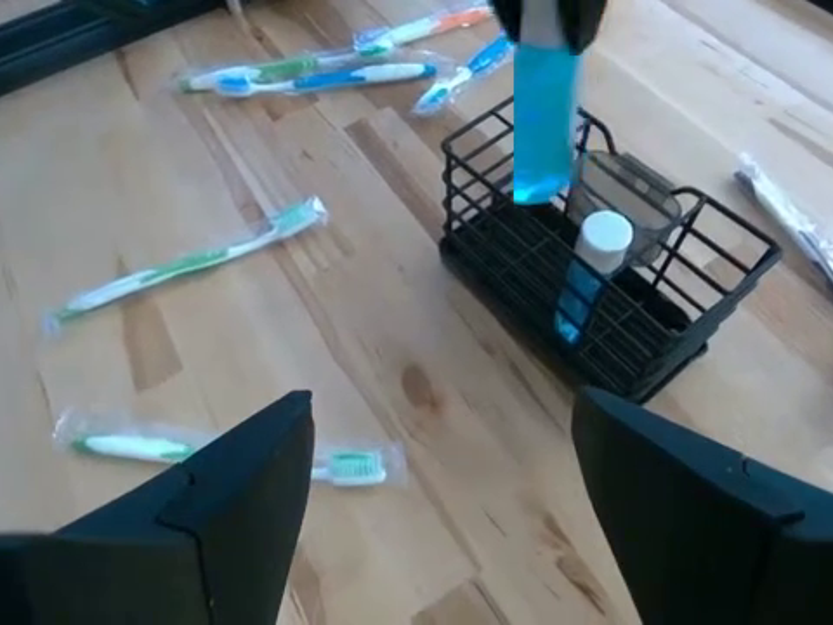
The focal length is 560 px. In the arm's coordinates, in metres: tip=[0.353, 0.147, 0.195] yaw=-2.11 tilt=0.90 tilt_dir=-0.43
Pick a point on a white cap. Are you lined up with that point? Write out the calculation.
White cap: at (590, 261)
Where the gripper would land if lowered straight down: (476, 552)
Error right in the picture ≈ 0.062 m
Error up in the picture ≈ 0.114 m
Picture right, in the arm's axes = (cos(yaw), sin(yaw)) = (cos(-2.11), sin(-2.11)) = (-0.513, -0.858)
Picture up, in the arm's axes = (-sin(yaw), cos(yaw)) = (0.858, -0.513)
Move = error right · picture right + error up · picture up = 0.062 · (-0.513, -0.858) + 0.114 · (0.858, -0.513) = (0.066, -0.112) m
Target = tip + move = (0.353, 0.147) + (0.066, -0.112) = (0.419, 0.035) m
Length of the move = √(0.066² + (-0.112)²) = 0.130 m
Lined up (within 0.02 m)? 0.130 ≥ 0.02, so no
